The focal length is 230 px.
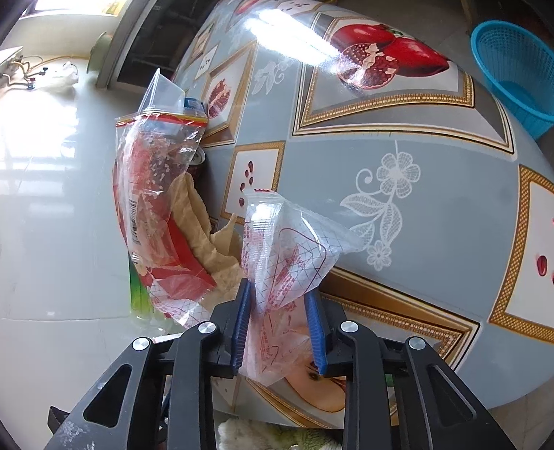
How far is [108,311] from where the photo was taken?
1.192 ft

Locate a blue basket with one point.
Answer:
(519, 67)

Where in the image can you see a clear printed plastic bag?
(289,246)

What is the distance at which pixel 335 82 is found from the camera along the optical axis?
0.12 m

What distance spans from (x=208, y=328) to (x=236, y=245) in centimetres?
9.8

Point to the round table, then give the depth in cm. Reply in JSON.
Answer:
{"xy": [438, 209], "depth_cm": 7.8}

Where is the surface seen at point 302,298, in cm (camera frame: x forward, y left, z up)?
(10.7, -1.3, -3.6)

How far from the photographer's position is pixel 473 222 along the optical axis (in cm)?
6.5

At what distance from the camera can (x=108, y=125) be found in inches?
25.43

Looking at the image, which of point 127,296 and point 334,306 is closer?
point 334,306

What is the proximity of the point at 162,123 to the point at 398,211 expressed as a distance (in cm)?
19.0

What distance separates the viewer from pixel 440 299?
7.5 centimetres

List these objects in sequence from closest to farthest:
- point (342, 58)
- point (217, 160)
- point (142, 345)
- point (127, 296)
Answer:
1. point (142, 345)
2. point (342, 58)
3. point (217, 160)
4. point (127, 296)

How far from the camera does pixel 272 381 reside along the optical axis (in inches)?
4.44

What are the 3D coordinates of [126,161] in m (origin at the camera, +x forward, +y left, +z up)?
(0.166, 0.137, 0.059)

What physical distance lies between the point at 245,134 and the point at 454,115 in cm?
16.4

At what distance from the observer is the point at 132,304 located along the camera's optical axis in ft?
0.82

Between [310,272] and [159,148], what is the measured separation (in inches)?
6.03

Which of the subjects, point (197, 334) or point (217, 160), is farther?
point (217, 160)

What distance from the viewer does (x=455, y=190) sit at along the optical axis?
0.07m
